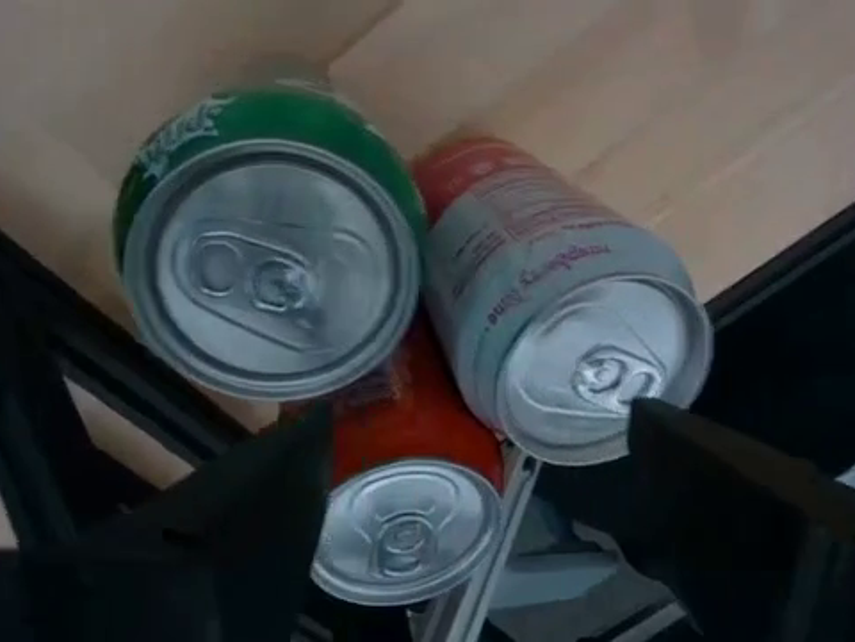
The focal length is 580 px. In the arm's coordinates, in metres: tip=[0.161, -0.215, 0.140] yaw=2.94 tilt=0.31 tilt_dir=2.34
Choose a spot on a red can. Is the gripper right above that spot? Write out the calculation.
Red can: at (405, 509)
Where the gripper would land: (353, 197)
Error right in the image ≈ -0.007 m, after correcting for the viewing angle (in raw pixels, the point is right of the landing spot)
Error up in the image ≈ -0.048 m
Image right, in the arm's axes = (cos(yaw), sin(yaw)) = (cos(2.94), sin(2.94)) = (-0.980, 0.200)
Image up, in the arm's axes = (-sin(yaw), cos(yaw)) = (-0.200, -0.980)
Move = error right · image right + error up · image up = -0.007 · (-0.980, 0.200) + (-0.048) · (-0.200, -0.980) = (0.016, 0.046) m
Goal = tip + move = (0.161, -0.215) + (0.016, 0.046) = (0.177, -0.169) m
Distance to move = √(0.016² + 0.046²) = 0.049 m
Lined up (within 0.02 m)? 0.049 ≥ 0.02, so no
